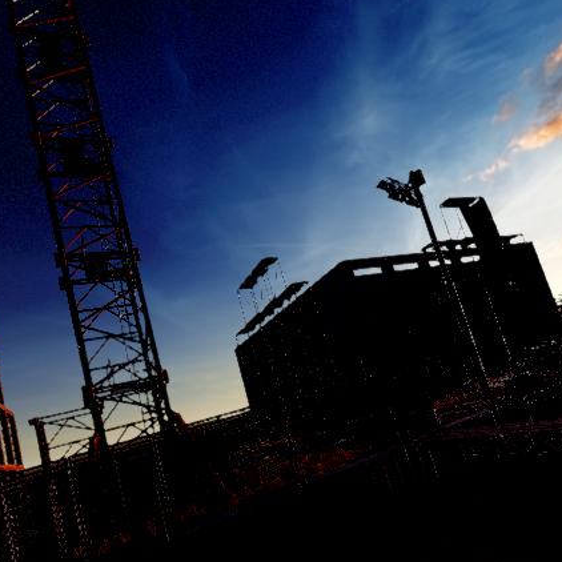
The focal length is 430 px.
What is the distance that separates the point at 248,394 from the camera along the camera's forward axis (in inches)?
2101

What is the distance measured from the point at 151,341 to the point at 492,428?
12356 millimetres

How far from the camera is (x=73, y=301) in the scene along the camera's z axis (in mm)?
16160

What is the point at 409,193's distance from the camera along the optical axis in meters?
21.9

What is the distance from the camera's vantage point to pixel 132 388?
56.2 ft

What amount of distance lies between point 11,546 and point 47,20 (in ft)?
65.7

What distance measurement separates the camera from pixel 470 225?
119ft

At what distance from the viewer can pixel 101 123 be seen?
19.4 m

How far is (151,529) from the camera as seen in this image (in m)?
12.0

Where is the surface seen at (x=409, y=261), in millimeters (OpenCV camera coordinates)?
(10714, -1446, 34749)

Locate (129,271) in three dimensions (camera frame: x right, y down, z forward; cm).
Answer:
(-592, -25, 1787)

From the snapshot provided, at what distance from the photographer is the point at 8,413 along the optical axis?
106ft

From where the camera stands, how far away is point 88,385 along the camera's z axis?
15211mm

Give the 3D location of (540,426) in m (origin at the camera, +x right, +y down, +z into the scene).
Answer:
(6.70, 3.77, 10.01)
